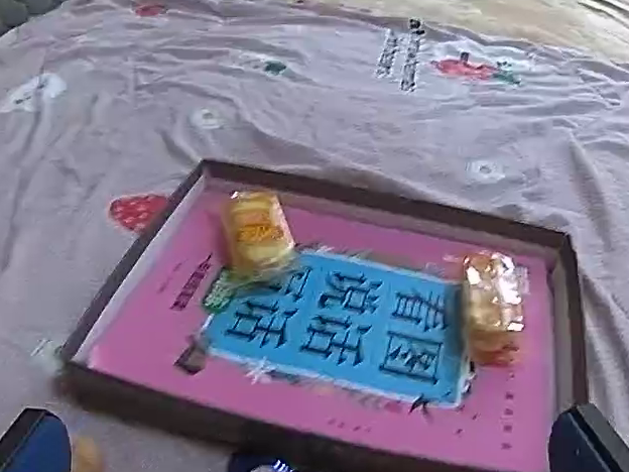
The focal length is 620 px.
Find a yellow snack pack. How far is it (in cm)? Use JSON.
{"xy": [255, 222], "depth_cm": 45.3}
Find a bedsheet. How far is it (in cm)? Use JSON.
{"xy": [126, 104], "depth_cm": 63.1}
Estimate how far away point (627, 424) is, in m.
0.35
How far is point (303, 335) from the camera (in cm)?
40.4
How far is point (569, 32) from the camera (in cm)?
102.2
